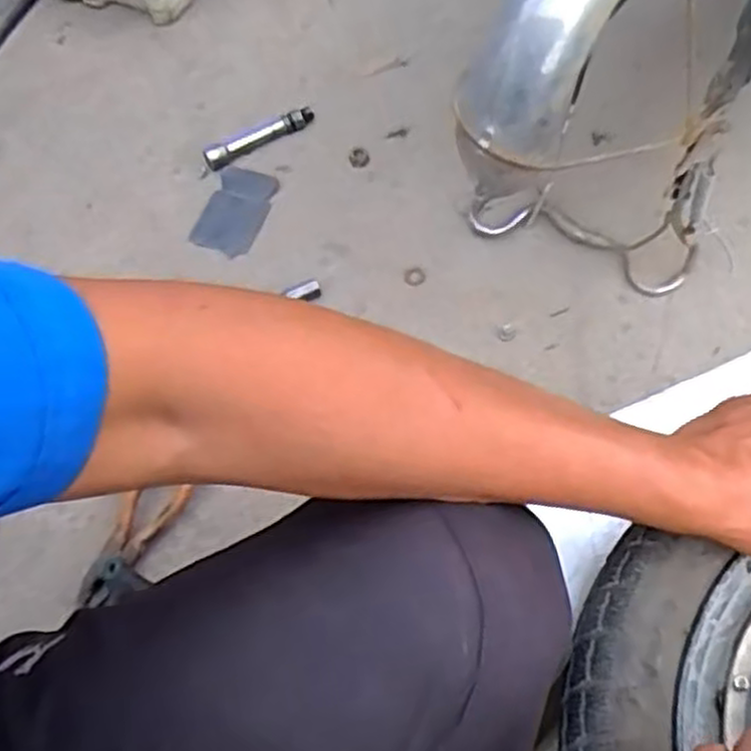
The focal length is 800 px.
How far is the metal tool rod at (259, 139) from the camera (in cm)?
100.8
